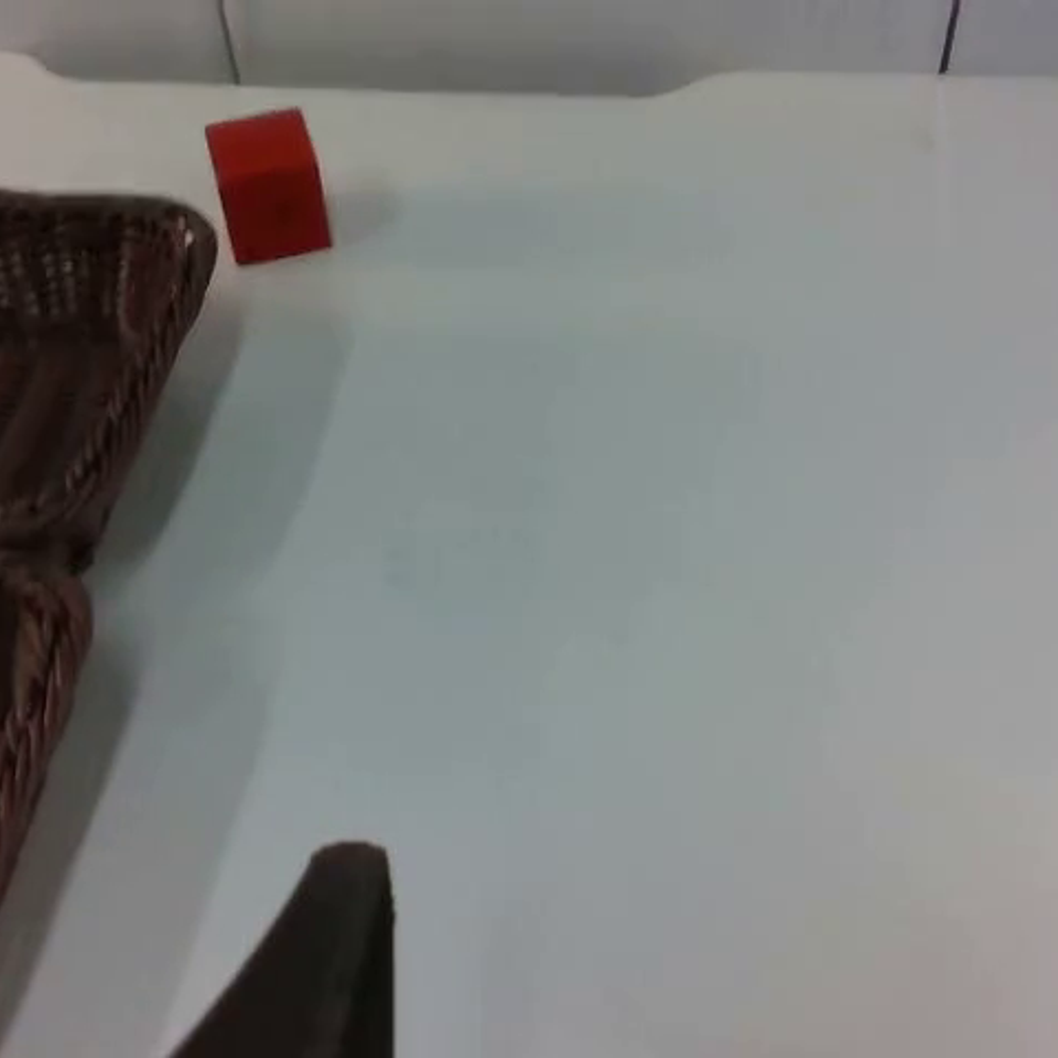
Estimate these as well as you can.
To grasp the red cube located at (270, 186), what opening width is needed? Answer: About 4.9 cm
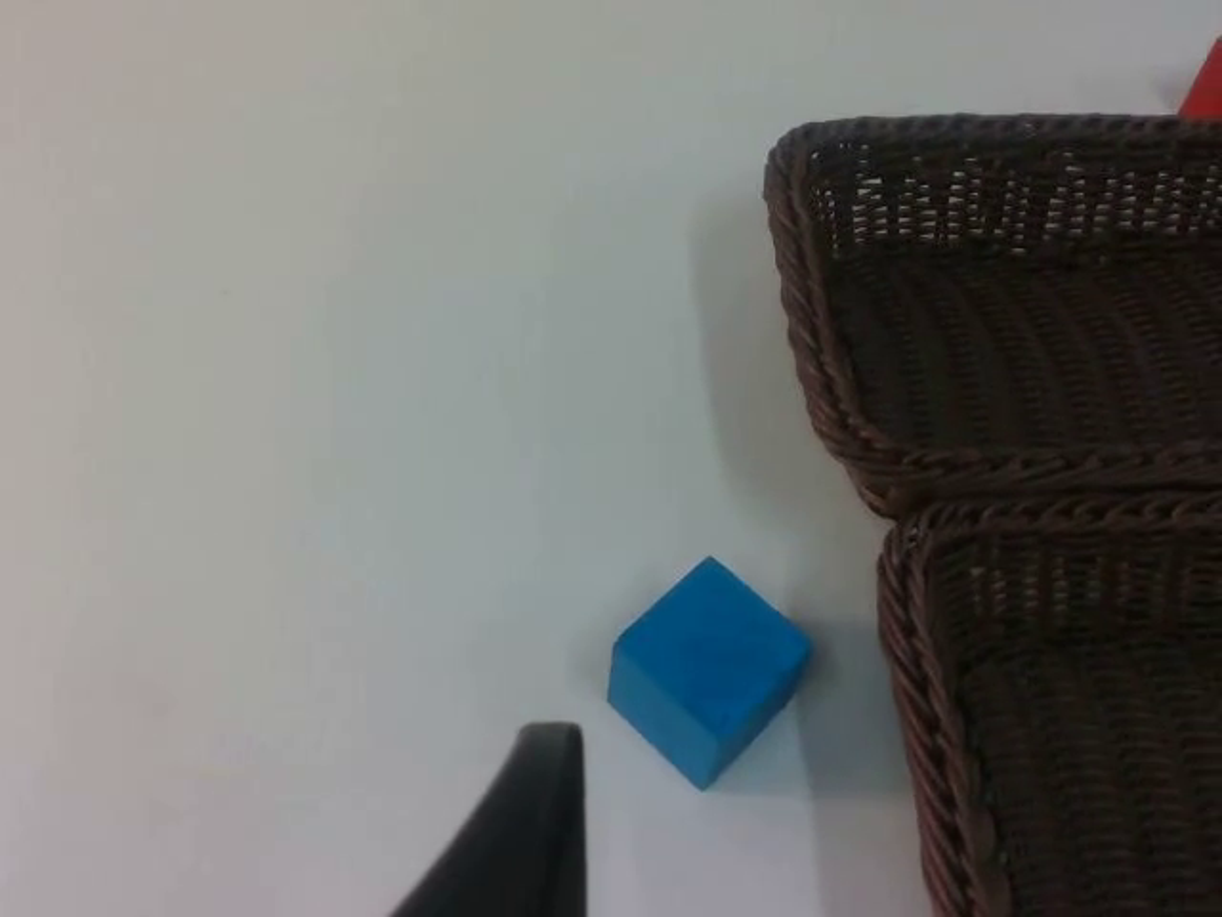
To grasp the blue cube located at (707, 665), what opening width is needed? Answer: About 6.6 cm
